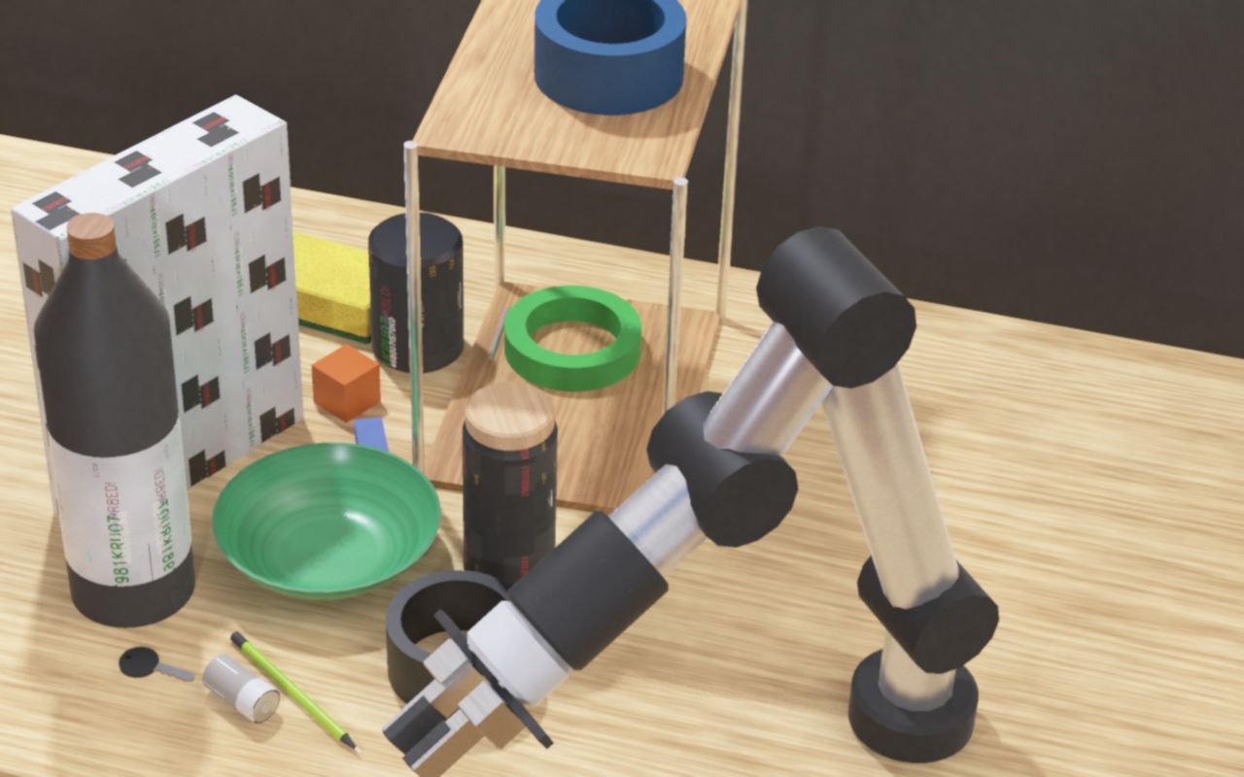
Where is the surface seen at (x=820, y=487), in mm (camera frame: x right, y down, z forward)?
(150, 75, 1921)

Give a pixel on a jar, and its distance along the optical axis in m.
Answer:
(508, 480), 1.739 m

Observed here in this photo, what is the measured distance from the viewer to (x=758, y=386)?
1469 mm

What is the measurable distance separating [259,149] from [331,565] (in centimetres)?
30.2

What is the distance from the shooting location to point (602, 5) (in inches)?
71.12

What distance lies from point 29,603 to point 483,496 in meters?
0.334

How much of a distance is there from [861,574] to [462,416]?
0.419 metres

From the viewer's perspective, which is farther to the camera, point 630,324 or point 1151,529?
point 630,324

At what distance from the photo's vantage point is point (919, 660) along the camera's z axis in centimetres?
163.3

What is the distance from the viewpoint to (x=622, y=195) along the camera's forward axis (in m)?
2.304

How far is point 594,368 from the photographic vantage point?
1.980 m

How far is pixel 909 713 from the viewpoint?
5.533ft

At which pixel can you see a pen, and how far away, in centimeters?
(293, 690), 172.5 centimeters

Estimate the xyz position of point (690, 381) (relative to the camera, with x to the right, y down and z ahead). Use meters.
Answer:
(0.054, -0.006, 2.006)

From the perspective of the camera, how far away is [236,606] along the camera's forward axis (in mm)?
1798

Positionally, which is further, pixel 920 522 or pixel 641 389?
pixel 641 389

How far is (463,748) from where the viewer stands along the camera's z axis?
1.503 meters

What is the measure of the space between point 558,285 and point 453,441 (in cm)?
23.0

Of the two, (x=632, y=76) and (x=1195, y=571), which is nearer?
(x=632, y=76)
